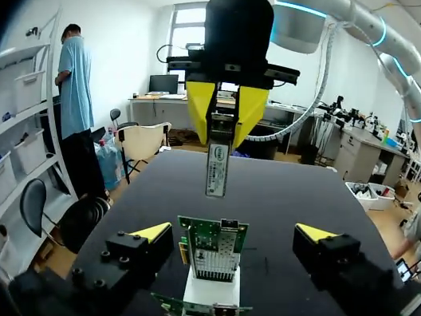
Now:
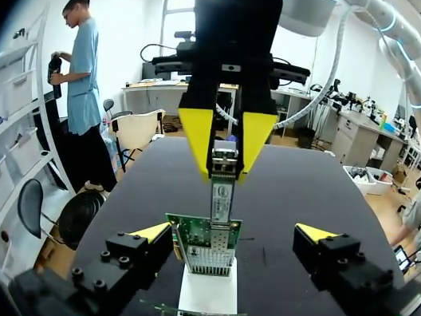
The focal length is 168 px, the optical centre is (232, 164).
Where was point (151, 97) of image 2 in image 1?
[157, 110]
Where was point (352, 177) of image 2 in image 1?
[354, 193]
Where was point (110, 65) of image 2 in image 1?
[118, 74]
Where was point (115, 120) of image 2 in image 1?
[121, 130]
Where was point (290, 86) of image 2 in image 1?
[294, 103]
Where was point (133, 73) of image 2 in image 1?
[140, 84]
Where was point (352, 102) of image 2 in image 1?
[355, 118]
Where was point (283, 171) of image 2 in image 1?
[286, 185]
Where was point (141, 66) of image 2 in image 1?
[149, 78]
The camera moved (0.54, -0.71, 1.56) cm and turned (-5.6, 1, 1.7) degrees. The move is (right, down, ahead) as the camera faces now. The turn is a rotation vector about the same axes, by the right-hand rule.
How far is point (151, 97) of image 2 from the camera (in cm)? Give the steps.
Same point in image 1: (157, 110)
Lens distortion: too large to triangulate
Depth ≈ 258.2 cm
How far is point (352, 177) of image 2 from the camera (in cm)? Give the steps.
Same point in image 1: (354, 193)
Lens distortion: too large to triangulate
Depth ≈ 148.1 cm
